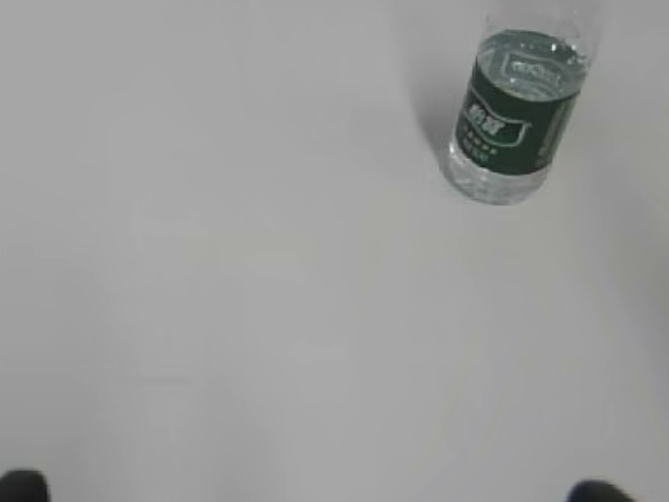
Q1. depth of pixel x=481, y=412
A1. Roughly 41.2 centimetres.

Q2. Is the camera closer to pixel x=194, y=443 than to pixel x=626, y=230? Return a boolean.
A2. True

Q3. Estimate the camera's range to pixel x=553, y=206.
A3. Roughly 51.5 centimetres.

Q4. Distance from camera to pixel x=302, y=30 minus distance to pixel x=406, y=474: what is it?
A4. Roughly 22.9 centimetres.

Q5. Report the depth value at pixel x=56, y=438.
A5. Roughly 38.0 centimetres.

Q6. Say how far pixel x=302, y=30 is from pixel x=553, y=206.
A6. Roughly 22.3 centimetres.

